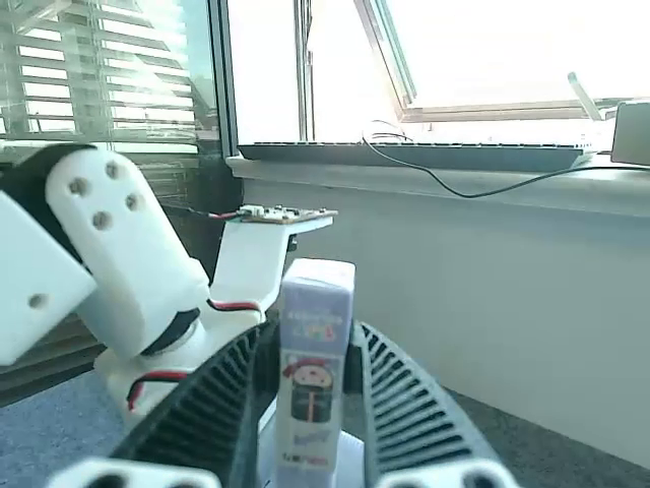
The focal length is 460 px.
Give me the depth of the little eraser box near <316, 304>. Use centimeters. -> 11.0 cm
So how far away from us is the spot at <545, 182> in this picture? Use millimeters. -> 404 mm
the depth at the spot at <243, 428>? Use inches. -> 3.4 in
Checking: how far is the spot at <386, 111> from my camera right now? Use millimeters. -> 1030 mm
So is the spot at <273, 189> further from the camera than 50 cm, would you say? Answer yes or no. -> yes
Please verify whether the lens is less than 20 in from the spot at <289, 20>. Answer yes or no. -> no
